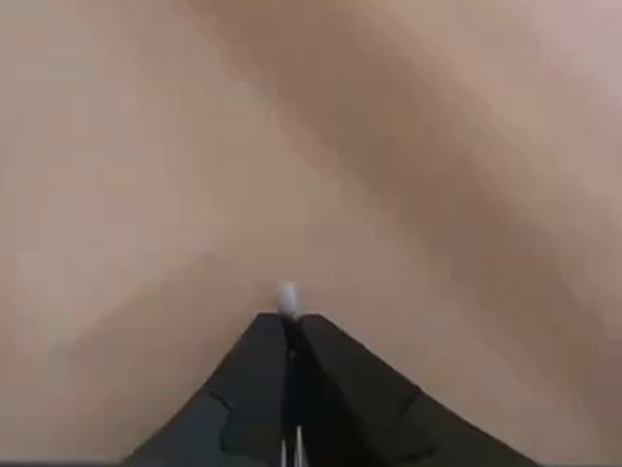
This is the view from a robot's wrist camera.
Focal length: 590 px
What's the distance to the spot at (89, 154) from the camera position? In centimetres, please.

Maybe 12 cm.

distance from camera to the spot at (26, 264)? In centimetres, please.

I'd estimate 11 cm.

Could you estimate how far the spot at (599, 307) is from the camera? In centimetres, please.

Roughly 11 cm from the viewpoint.

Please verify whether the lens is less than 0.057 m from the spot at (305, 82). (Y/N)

N

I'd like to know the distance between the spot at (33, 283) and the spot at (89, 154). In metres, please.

Close to 0.03 m.

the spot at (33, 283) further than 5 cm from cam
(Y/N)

Y

